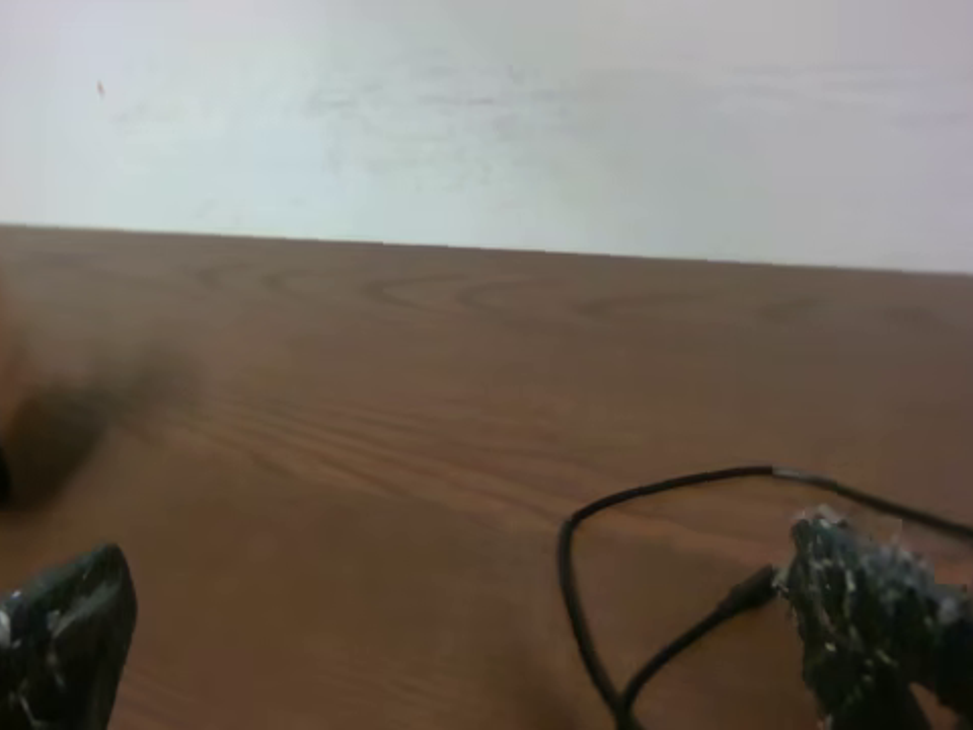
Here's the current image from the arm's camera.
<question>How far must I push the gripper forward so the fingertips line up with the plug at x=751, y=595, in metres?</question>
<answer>0.145 metres</answer>
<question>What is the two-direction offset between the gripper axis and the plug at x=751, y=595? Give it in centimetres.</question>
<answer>Right: 13.3 centimetres / down: 13.8 centimetres</answer>
